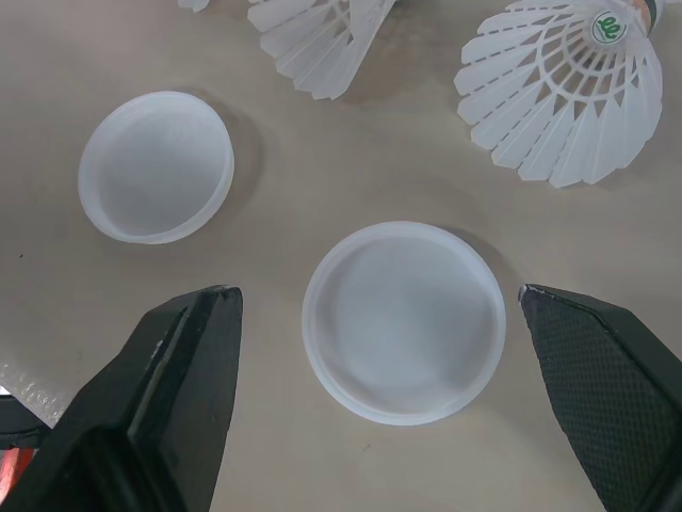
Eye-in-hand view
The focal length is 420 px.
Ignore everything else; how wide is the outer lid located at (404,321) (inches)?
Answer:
~2.6 inches
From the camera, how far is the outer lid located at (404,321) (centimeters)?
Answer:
~13.8 centimeters
